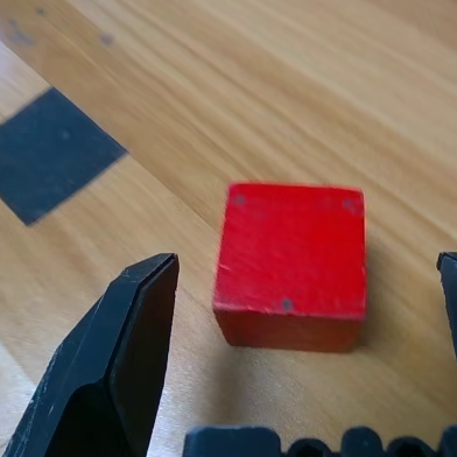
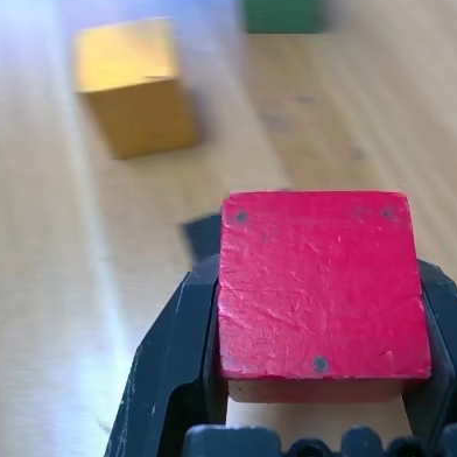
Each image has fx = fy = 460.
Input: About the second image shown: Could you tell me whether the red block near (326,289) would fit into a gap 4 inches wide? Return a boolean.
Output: True
